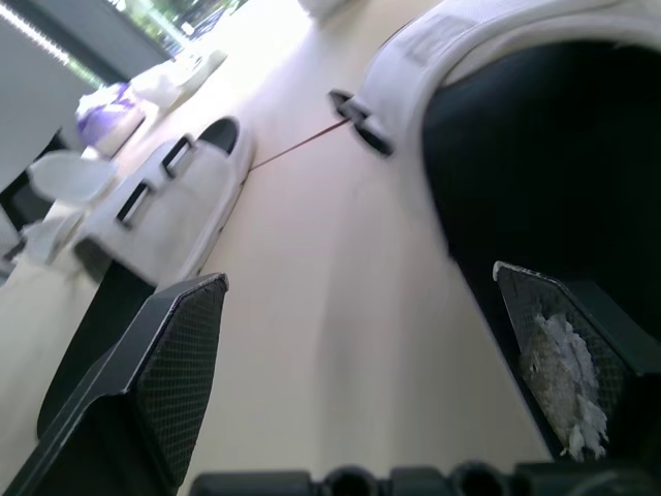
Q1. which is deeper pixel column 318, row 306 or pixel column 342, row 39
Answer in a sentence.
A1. Of the pair pixel column 318, row 306 and pixel column 342, row 39, the one farther out is pixel column 342, row 39.

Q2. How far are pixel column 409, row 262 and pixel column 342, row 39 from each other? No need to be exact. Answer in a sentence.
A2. Measured point to point, pixel column 409, row 262 and pixel column 342, row 39 are 29 cm apart.

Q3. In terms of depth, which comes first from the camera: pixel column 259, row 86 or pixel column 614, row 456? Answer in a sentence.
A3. Pixel column 259, row 86 and pixel column 614, row 456 differ in depth, and the closer of them is pixel column 614, row 456.

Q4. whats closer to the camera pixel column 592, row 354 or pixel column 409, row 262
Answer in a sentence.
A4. Depth-wise, of pixel column 592, row 354 and pixel column 409, row 262, the nearer is pixel column 592, row 354.

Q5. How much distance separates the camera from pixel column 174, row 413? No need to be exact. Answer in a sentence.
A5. The estimated depth of pixel column 174, row 413 from the camera is 7 cm.

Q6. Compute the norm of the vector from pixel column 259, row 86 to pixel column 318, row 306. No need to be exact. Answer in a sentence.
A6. A straight line from pixel column 259, row 86 to pixel column 318, row 306 would be 34 cm long.

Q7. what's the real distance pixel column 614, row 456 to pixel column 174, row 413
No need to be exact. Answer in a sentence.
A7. The vector from pixel column 614, row 456 to pixel column 174, row 413 has a length of 7 cm.

